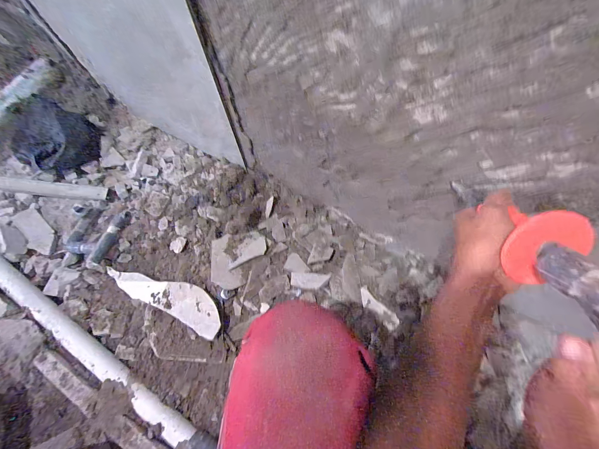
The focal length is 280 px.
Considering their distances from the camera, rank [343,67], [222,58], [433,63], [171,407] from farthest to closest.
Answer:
[171,407] → [222,58] → [343,67] → [433,63]

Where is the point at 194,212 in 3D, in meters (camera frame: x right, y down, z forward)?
(-0.275, -0.031, 0.724)

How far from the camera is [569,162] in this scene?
31.4 cm

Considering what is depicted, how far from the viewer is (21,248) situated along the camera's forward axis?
780mm

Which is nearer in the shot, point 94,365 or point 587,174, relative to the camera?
point 587,174

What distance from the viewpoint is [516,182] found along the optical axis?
14.62 inches

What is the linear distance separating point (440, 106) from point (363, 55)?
0.365 feet

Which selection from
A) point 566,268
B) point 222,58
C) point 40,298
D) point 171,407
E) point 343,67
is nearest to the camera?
point 566,268

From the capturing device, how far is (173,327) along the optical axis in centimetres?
62.9

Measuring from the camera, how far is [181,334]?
0.62 metres

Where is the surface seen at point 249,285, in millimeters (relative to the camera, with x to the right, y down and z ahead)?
(-112, 136, 622)

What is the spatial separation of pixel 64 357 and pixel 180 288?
302mm

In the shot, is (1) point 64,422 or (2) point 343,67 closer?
(2) point 343,67

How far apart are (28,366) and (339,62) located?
0.94 m

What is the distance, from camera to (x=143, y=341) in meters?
0.65

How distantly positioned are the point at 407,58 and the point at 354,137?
15.9 centimetres

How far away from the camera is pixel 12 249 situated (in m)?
0.78

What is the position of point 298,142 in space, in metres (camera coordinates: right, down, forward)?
(-0.003, -0.166, 0.562)

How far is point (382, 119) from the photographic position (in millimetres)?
403

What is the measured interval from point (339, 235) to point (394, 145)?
1.027ft

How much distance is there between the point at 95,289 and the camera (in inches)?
28.72

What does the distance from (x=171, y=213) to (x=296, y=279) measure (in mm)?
407
